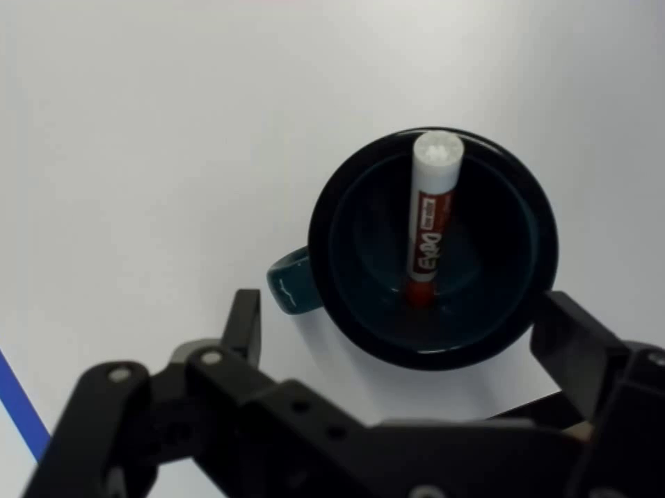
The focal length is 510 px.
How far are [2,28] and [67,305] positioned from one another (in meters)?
0.185

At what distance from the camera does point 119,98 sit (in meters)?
0.314

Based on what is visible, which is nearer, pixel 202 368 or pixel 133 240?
pixel 202 368

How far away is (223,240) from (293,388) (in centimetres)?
23.4

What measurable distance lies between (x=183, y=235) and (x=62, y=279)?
94 mm

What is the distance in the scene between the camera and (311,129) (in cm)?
30.2

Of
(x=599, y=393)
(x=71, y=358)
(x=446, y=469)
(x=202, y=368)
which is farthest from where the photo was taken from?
(x=71, y=358)

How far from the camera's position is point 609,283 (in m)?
0.295

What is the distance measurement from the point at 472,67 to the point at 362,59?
6.0cm

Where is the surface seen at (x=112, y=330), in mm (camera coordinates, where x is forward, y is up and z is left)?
(338, -56, 150)

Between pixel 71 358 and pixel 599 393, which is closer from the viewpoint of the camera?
pixel 599 393

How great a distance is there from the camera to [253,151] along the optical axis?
309 mm

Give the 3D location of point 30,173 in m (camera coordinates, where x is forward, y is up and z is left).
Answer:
(0.328, 0.050, 0.201)

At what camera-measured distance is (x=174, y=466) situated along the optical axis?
1.119 ft

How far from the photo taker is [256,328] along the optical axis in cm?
13.9

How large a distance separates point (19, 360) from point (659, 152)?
1.381 ft

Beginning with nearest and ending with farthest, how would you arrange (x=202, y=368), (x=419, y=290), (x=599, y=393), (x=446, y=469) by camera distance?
1. (x=446, y=469)
2. (x=202, y=368)
3. (x=599, y=393)
4. (x=419, y=290)

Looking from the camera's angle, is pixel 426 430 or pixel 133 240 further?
pixel 133 240

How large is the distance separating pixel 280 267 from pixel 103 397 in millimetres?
157

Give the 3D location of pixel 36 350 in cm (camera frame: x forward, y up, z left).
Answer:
(34.6, -7.2, 20.9)

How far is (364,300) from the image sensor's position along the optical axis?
0.256m

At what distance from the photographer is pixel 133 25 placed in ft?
1.003

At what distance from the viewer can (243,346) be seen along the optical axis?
0.124 meters
